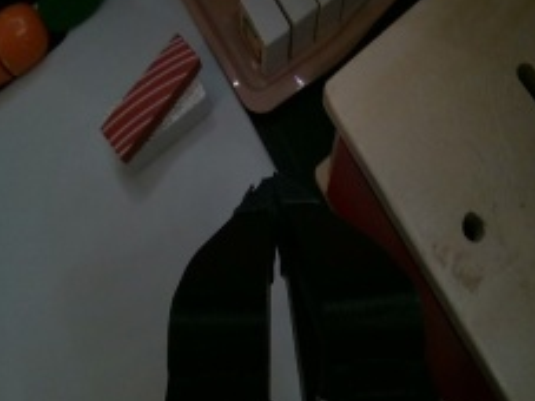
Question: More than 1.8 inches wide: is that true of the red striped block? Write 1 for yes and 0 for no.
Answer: 0

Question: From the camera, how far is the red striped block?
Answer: Around 10.4 inches

